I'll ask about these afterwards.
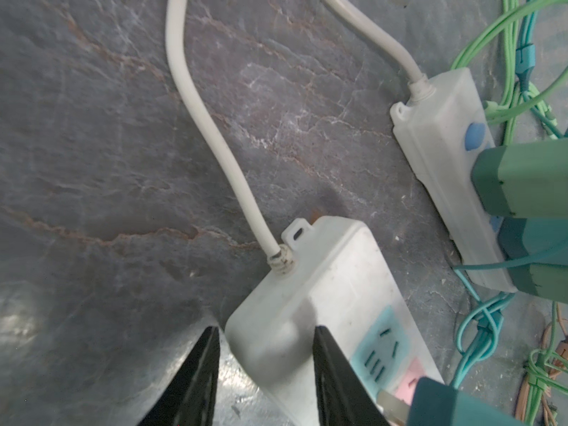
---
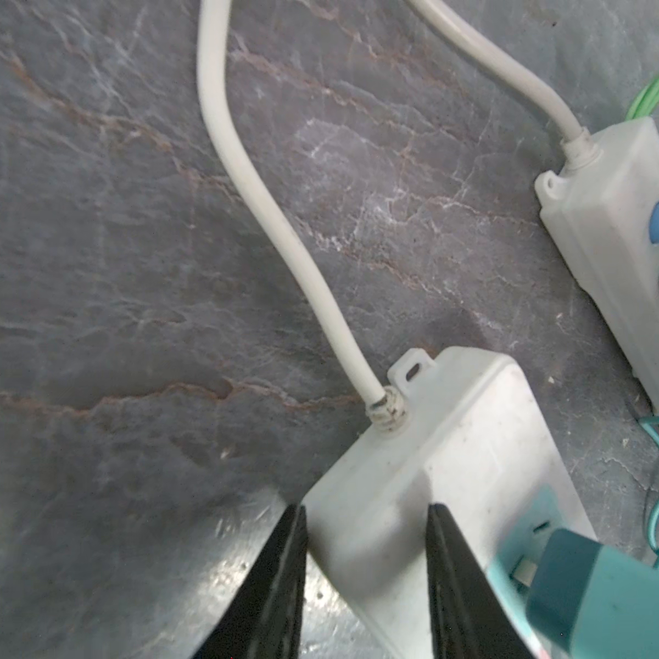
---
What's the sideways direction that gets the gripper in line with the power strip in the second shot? right
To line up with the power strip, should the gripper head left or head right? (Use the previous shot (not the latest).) right
